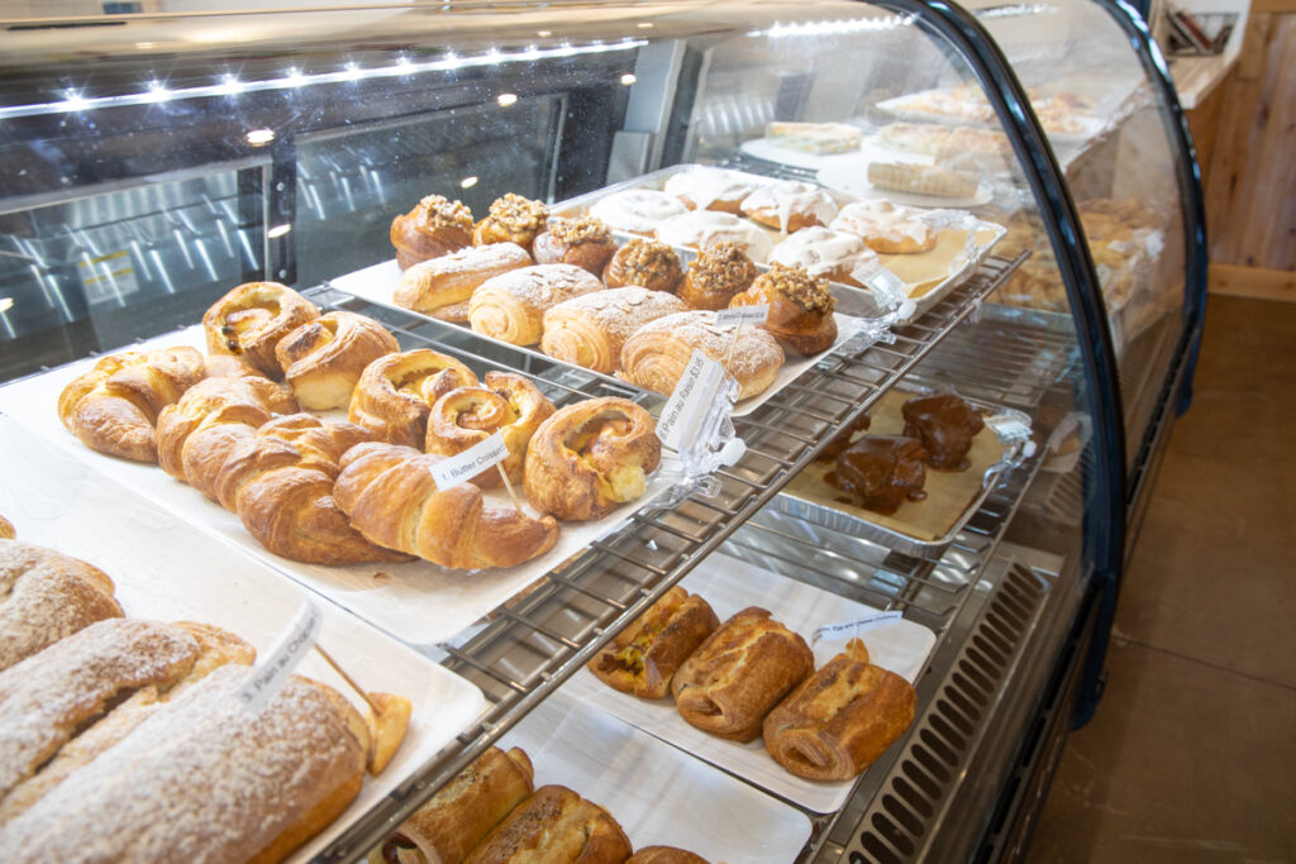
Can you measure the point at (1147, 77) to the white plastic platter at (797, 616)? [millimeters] 1049
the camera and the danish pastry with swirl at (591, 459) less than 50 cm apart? No
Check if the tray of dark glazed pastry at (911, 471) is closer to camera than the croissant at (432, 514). No
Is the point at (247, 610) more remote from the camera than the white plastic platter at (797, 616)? No
